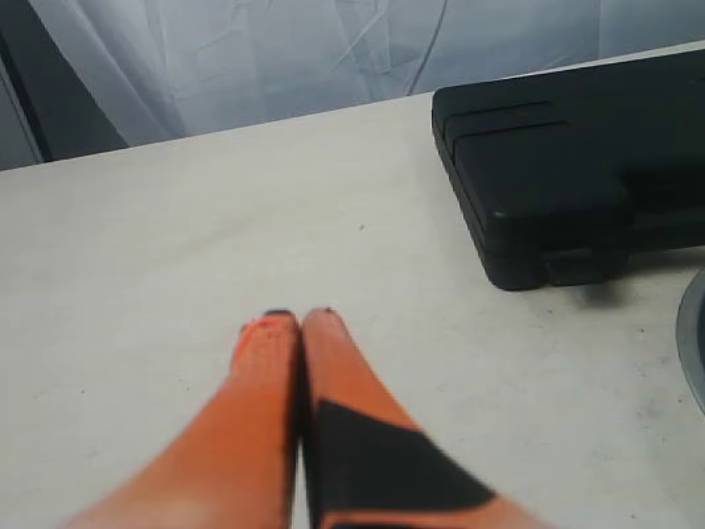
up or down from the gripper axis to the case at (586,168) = down
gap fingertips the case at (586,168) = 333 millimeters
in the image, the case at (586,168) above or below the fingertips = above
